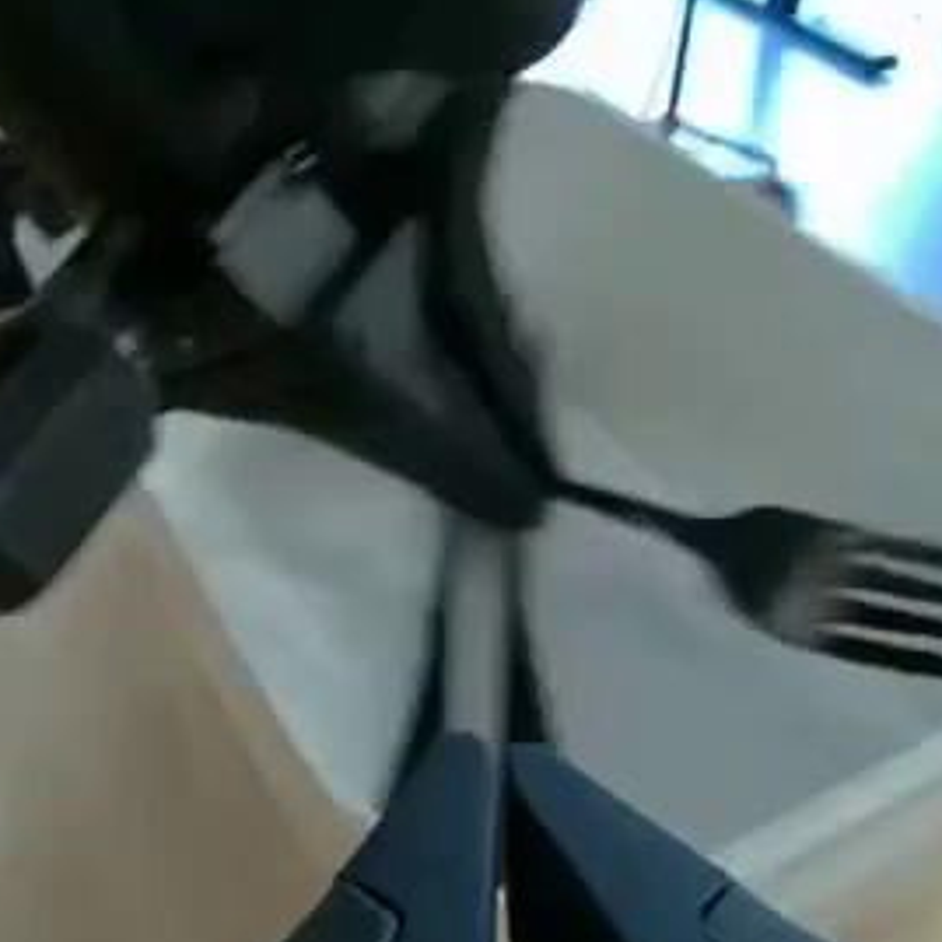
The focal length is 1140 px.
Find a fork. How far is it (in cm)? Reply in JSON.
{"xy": [898, 604], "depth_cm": 21.2}
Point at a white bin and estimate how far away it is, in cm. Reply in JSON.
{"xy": [758, 383], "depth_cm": 25.8}
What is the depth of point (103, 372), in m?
0.141
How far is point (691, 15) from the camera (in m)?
2.834
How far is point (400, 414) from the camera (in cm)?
19.8
